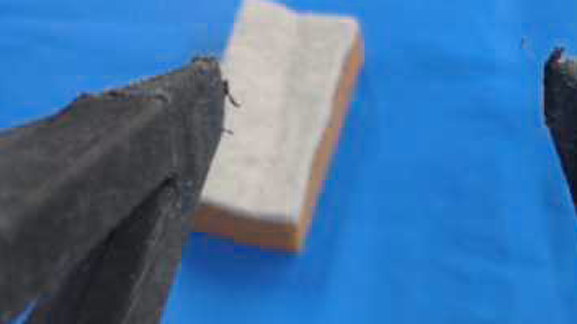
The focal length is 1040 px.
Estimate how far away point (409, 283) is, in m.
0.414
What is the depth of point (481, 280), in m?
0.416
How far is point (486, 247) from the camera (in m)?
0.425
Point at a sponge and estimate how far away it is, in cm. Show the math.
Position in the image: (277, 120)
Edges: (239, 242), (305, 14)
Span in pixels = √((305 − 239)² + (242 − 14)²) = 237 px
Real span ≈ 10.3 cm
Distance = focal length × real span / span in pixels = 1040 × 10.3 / 237 = 45.2 cm
